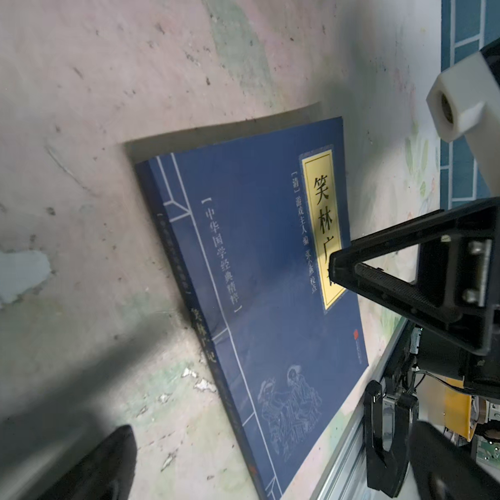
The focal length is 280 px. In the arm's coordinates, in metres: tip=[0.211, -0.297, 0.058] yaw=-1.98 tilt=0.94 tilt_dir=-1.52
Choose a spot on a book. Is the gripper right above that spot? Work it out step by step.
Book: at (247, 200)
Spot straight below the gripper: (187, 393)
Gap right in the image ≈ 0.025 m
Gap up in the image ≈ 0.078 m
Image right, in the arm's axes = (cos(yaw), sin(yaw)) = (cos(-1.98), sin(-1.98)) = (-0.398, -0.917)
Image up, in the arm's axes = (-sin(yaw), cos(yaw)) = (0.917, -0.398)
Move = gap right × image right + gap up × image up = 0.025 × (-0.398, -0.917) + 0.078 × (0.917, -0.398) = (0.062, -0.054) m
Target = tip + move = (0.211, -0.297) + (0.062, -0.054) = (0.273, -0.351) m
Distance to move = √(0.062² + (-0.054)²) = 0.082 m
Lined up (within 0.02 m)? 0.082 ≥ 0.02, so no
